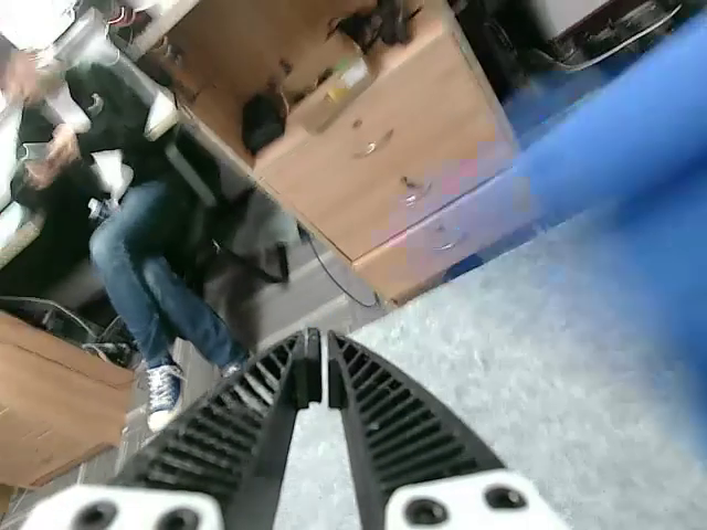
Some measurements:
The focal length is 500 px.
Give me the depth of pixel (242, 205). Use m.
Its depth is about 2.384 metres.
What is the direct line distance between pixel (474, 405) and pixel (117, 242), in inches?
roughly 53.1 inches
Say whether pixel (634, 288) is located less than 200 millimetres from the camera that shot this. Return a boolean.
False
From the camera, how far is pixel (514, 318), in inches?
Roughly 16.5 inches.
